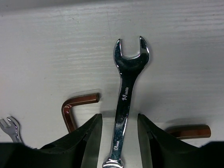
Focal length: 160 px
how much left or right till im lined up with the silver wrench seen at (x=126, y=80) 0.6 cm right
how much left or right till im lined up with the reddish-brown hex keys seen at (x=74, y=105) 4.1 cm left
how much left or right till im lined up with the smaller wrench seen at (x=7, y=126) 12.3 cm left
